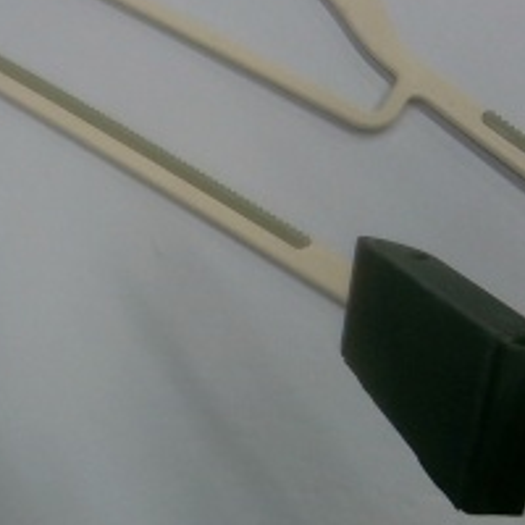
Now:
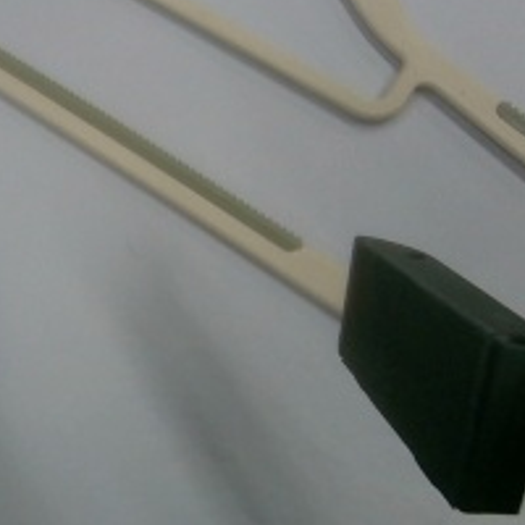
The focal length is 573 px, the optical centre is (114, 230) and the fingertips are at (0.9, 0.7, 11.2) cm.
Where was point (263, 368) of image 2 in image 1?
[279, 355]
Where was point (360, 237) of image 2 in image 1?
[363, 237]
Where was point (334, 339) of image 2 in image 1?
[337, 339]
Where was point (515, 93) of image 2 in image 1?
[500, 103]
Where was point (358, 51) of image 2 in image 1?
[355, 67]
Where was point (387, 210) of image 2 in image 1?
[386, 210]
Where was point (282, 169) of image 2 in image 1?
[289, 175]
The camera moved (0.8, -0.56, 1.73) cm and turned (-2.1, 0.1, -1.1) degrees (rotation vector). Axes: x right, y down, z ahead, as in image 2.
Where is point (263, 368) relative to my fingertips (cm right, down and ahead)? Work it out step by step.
Same point in image 1: (279, 355)
Lens distortion: small
With the camera's turn undone = (279, 355) rotated by (2.1, -0.1, 1.1) degrees = (274, 336)
Shift in y = 336 - 368 = -32 px
Pixels from centre = 336 - 230 = 106 px
Depth = (focal length · move down - pixels from centre · move ahead) / shift = (573 · (-0.56) - 106 · 1.73) / (-32) = (-320.88 - 183.38) / (-32) = -504.26 / (-32) = 15.8 cm
Right of the camera = (x - centre x) · depth / focal length = (263 - 114) · 15.8 / 573 = 4.1 cm
Down from the camera = (y - centre y) · depth / focal length = (368 - 230) · 15.8 / 573 = 3.8 cm
Offset = (right, down, depth) - fingertips = (4.1, 3.8, 15.8) - (0.9, 0.7, 11.2) = (3.2, 3.1, 4.6) cm
Is that point where the fingertips would close? no
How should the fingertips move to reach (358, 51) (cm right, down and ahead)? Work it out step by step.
Same point in image 1: (355, 67)
Lens distortion: small
With the camera's turn undone = (355, 67) rotated by (2.1, -0.1, 1.1) degrees = (360, 49)
Shift in x = 360 - 358 = 2 px, too small to triangulate
Estimated depth ≈ 18.6 cm
Right of the camera = (x - centre x) · depth / focal length = (358 - 114) · 18.6 / 573 = 7.9 cm
Down from the camera = (y - centre y) · depth / focal length = (51 - 230) · 18.6 / 573 = -5.8 cm
Offset = (right, down, depth) - fingertips = (7.9, -5.8, 18.6) - (0.9, 0.7, 11.2) = (7.0, -6.5, 7.4) cm
Is that point where the fingertips would close? no
